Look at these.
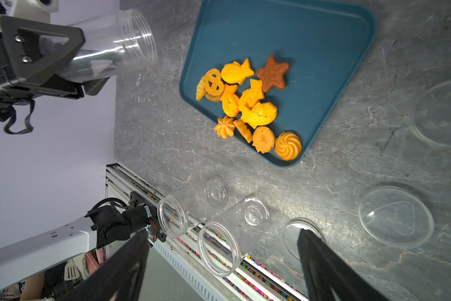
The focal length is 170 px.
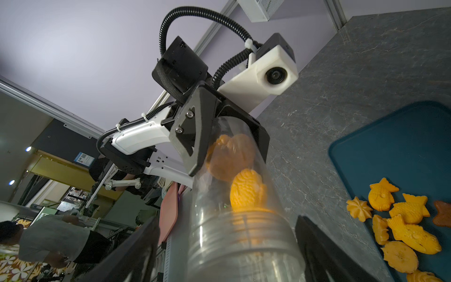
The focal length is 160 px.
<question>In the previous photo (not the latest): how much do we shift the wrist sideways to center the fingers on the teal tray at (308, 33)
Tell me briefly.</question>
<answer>Around 4.8 inches right.</answer>
